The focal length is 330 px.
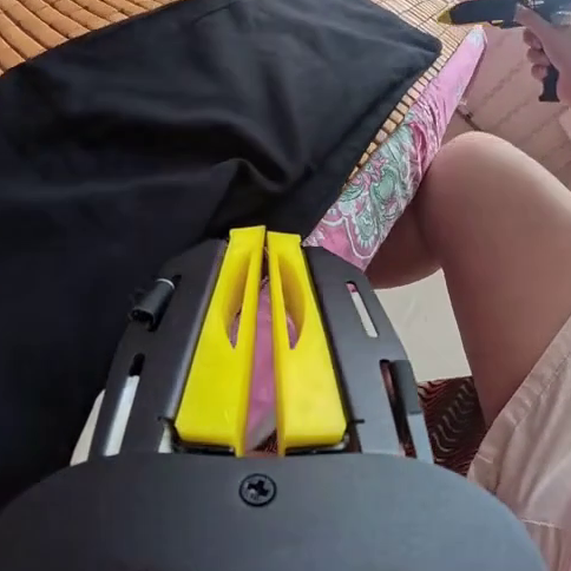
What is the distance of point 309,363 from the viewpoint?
0.261ft

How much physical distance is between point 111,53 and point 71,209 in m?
0.178

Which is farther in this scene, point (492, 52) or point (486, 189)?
point (492, 52)

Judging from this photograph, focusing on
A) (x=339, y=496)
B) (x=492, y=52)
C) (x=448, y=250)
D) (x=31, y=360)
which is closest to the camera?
(x=339, y=496)

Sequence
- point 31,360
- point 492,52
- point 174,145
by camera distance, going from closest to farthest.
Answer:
point 31,360
point 174,145
point 492,52

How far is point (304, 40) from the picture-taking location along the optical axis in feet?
1.070

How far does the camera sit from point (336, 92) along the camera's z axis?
31.8 centimetres

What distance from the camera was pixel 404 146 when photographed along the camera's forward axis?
35.2 centimetres

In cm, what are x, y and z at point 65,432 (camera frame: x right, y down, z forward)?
(-13.1, 9.5, 16.9)

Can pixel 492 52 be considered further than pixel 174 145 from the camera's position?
Yes

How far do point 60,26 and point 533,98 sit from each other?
1.621 meters

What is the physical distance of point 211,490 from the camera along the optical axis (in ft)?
0.169

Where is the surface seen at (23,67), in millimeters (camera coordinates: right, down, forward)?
(-253, -195, 208)

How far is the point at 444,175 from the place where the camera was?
0.351 m

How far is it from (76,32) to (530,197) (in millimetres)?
506

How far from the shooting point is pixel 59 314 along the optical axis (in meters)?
0.182

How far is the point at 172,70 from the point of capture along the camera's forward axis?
0.843 feet

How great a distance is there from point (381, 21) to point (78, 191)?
507 mm

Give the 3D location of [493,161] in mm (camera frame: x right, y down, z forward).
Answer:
(228, -125, 303)

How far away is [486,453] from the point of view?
237mm

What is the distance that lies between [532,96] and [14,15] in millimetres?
1677

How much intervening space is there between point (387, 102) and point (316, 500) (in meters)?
0.410
